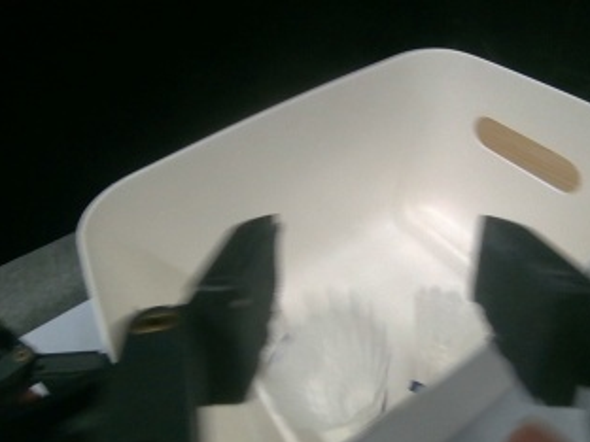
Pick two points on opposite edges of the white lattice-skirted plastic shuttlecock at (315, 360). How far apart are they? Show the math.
True size ≈ 8.4 cm
Edges: (271, 355), (386, 368)
Apparent size = √((386 − 271)² + (368 − 355)²) = 116 px
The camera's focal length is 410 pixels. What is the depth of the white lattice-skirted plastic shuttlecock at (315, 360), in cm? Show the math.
Depth = focal length × true size ÷ apparent size = 410 × 8.4 ÷ 116 = 29.7 cm
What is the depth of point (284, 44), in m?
1.135
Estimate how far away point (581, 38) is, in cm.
118.7
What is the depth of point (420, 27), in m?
1.317
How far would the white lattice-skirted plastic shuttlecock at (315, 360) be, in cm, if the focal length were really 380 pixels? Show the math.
Depth = focal length × true size ÷ apparent size = 380 × 8.4 ÷ 116 = 27.5 cm
